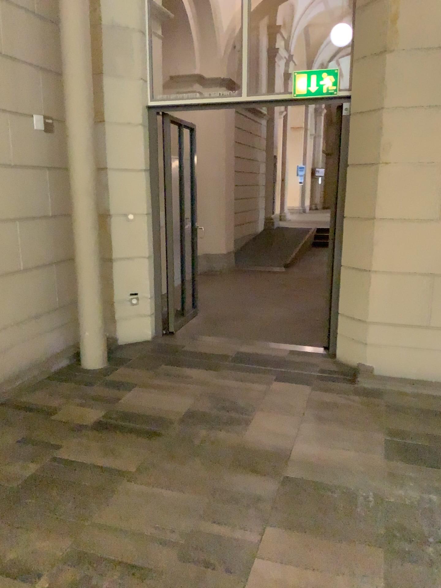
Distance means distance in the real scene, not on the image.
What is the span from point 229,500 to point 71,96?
119 inches

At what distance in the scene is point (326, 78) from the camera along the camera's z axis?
401 centimetres

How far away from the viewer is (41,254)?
4023 mm

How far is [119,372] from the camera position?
3.96 metres

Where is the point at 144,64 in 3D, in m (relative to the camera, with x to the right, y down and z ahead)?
(-0.68, -2.01, 4.32)

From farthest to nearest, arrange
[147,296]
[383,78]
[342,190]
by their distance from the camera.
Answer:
1. [147,296]
2. [342,190]
3. [383,78]

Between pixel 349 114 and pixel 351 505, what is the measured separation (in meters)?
2.87

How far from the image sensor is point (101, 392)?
356cm

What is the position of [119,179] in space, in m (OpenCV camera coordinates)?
(-0.91, -1.01, 4.36)

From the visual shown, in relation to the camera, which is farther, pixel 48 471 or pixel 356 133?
pixel 356 133

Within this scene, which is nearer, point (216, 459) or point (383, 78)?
point (216, 459)

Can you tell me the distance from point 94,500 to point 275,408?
1.40m

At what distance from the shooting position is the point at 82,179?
3.72 meters

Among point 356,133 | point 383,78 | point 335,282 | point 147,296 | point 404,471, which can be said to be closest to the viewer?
point 404,471

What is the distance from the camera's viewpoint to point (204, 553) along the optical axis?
201cm

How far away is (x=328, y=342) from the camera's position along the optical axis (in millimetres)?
4359

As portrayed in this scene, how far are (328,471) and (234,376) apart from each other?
1409 mm

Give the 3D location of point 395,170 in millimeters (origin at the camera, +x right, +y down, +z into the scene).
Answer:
(1270, -894, 3576)

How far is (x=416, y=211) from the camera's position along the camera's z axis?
142 inches

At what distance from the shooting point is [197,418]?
10.5 ft

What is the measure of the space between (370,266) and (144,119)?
2.33 metres

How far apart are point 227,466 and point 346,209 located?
231 cm

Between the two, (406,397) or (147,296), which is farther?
(147,296)
